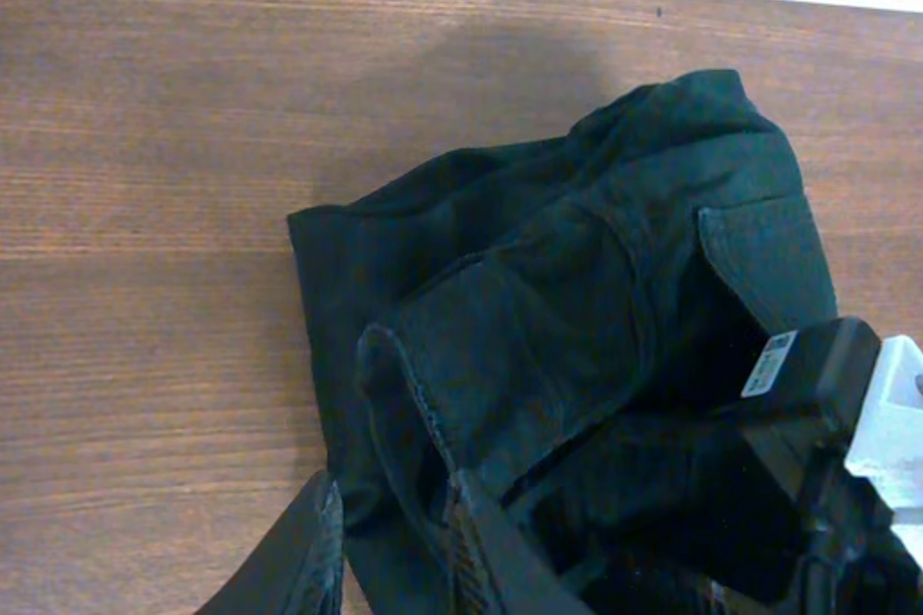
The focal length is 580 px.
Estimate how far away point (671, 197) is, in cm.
20.2
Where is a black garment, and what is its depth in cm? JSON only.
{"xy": [544, 286], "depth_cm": 19.2}
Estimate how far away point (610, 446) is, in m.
0.196
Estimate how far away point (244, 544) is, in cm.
24.3
